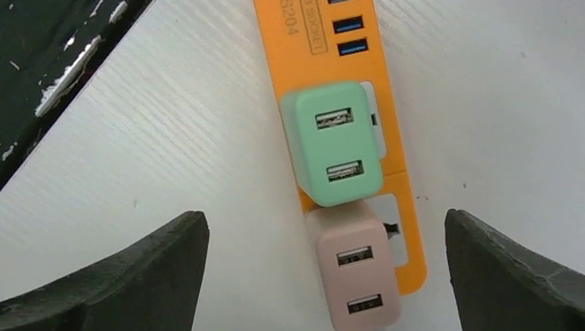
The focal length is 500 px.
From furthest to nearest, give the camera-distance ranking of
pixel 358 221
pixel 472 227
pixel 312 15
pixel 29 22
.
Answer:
pixel 29 22 → pixel 312 15 → pixel 358 221 → pixel 472 227

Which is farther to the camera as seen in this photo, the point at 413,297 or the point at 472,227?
the point at 413,297

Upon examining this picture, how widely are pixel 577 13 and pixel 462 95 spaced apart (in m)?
0.071

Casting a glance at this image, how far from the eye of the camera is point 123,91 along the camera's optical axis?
9.34 inches

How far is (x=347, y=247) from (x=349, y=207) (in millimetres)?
20

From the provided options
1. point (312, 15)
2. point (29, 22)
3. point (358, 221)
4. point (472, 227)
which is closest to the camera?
point (472, 227)

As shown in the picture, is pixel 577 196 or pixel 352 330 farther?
pixel 577 196

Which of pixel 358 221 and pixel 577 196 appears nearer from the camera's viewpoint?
pixel 358 221

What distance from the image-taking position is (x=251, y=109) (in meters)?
0.238

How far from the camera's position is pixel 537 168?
0.243 m

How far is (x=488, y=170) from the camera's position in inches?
9.56

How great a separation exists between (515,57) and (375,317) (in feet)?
0.486

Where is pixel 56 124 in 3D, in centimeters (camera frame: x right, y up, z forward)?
(-11.0, 1.9, 23.9)

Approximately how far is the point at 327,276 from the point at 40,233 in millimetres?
153

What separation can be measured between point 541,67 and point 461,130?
0.166ft

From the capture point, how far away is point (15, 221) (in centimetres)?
24.5

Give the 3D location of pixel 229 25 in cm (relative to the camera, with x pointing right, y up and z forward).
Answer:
(-2.9, 6.5, 23.3)

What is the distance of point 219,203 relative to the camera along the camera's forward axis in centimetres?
24.4

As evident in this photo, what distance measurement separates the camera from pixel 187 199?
24.4cm

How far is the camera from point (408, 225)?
0.215 metres

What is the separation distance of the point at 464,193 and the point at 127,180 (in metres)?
0.166

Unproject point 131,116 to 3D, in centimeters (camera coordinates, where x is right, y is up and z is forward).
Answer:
(-7.5, 2.3, 23.9)

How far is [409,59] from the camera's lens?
236 mm
